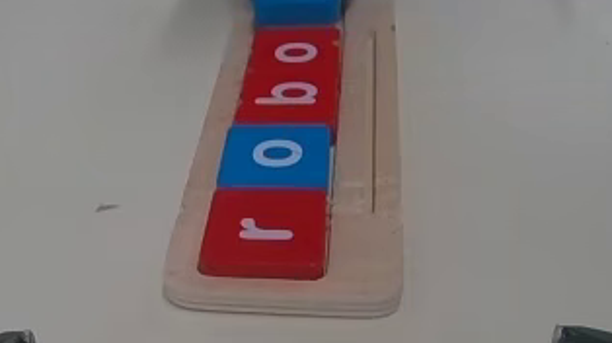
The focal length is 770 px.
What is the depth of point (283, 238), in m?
0.194
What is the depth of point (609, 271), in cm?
18.7
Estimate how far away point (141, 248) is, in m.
0.205
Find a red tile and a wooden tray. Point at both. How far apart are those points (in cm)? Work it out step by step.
Red tile: pixel (264, 232), depth ≈ 19.7 cm
Wooden tray: pixel (363, 279), depth ≈ 19.0 cm
Offset across the image ≈ 2.7 cm
Depth offset = 19.7 − 19.0 = 0.7 cm
Straight-line distance = √(offset across the image² + depth offset²) = √(2.7² + 0.7²) = 2.8 cm
